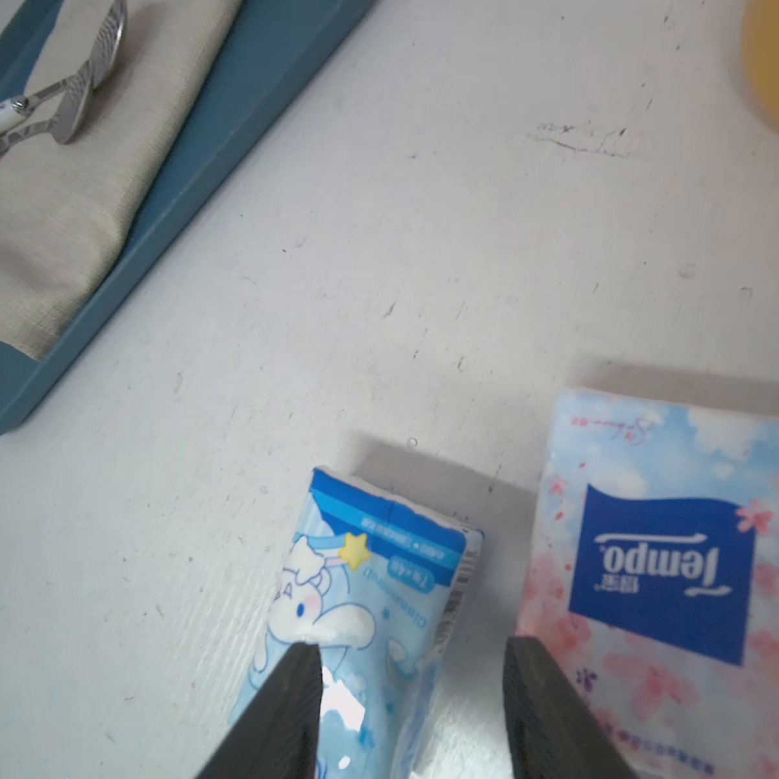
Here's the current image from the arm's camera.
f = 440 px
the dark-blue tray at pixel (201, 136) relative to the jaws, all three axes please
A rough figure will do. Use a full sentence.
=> The gripper-frame move from the fingertips to the dark-blue tray at pixel (201, 136) is 9 cm to the left, 10 cm up and 18 cm forward.
